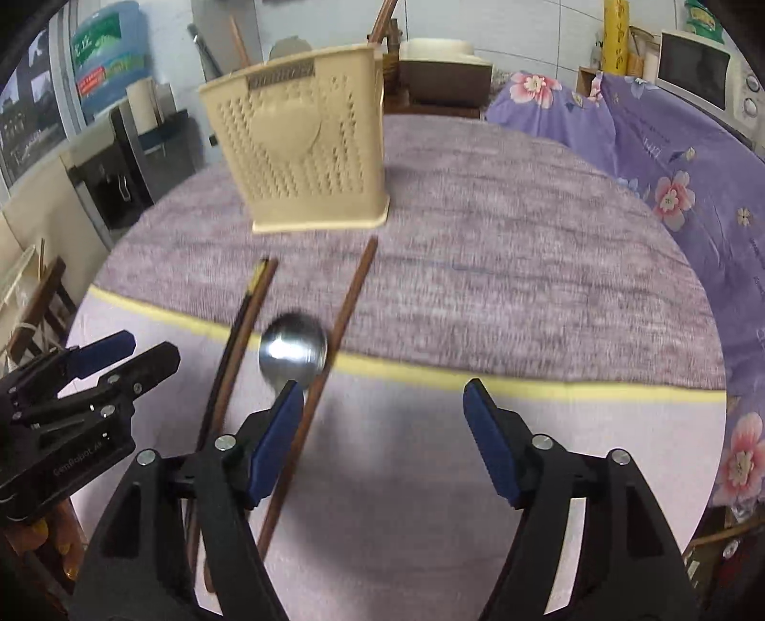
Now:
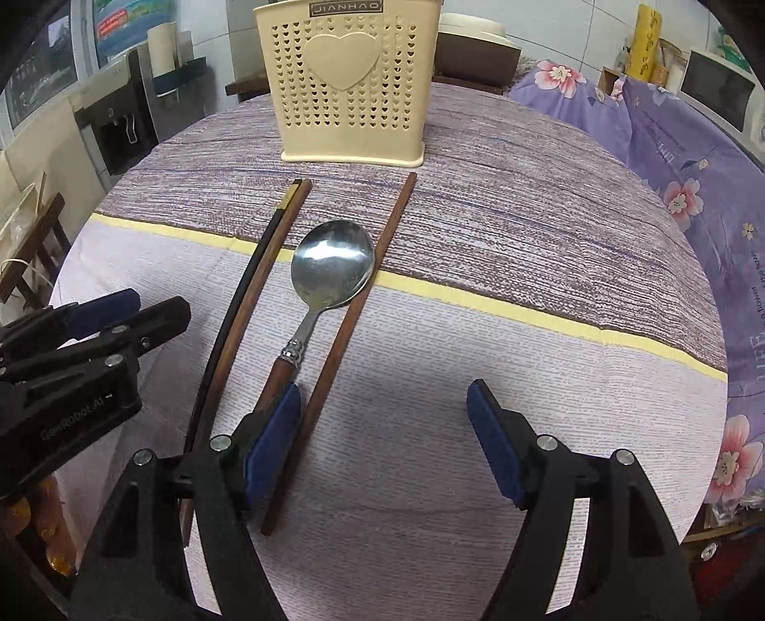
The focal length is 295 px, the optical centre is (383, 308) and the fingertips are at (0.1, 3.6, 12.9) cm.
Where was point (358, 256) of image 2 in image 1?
[310, 349]
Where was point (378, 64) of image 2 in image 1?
[323, 131]
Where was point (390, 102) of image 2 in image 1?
[342, 167]
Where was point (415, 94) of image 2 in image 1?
[364, 155]
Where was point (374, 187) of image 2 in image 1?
[336, 258]
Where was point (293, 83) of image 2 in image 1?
[248, 158]
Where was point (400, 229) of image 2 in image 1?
[359, 304]
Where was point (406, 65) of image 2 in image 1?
[349, 127]
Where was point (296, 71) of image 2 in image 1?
[248, 147]
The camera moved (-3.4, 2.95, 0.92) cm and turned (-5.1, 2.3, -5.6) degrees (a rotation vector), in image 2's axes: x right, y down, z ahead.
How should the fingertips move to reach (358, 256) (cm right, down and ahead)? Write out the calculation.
Same point in image 1: (310, 349)
Lens distortion: small
With the camera's turn undone = (310, 349) rotated by (5.1, -2.3, 5.6) degrees = (295, 315)
Parallax in x = 295 − 358 = -63 px
Pixels from centre = 295 − 383 = -88 px
Depth = (focal length × move right − pixels from centre × move ahead) ÷ parallax = (295 × (-3.4) − (-88) × 0.92) ÷ (-63) = (-1003 − (-80.96)) ÷ (-63) = -922.04 ÷ (-63) = 14.6 cm
Right of the camera = (x − centre x) × depth ÷ focal length = (358 − 383) × 14.6 ÷ 295 = -1.2 cm
Down from the camera = (y − centre y) × depth ÷ focal length = (256 − 308) × 14.6 ÷ 295 = -2.6 cm
Offset = (right, down, depth) − fingertips = (-1.2, -2.6, 14.6) − (0.1, 3.6, 12.9) = (-1.3, -6.2, 1.7) cm
Would closing now pinch that exact spot? no
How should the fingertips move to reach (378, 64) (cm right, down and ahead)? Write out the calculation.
Same point in image 1: (323, 131)
Lens distortion: too large to triangulate
Depth ≈ 16.0 cm
Right of the camera ≈ -0.3 cm
Down from the camera ≈ -17.8 cm
Offset = (right, down, depth) − fingertips = (-0.3, -17.8, 16.0) − (0.1, 3.6, 12.9) = (-0.4, -21.4, 3.1) cm
Would closing now pinch that exact spot? no
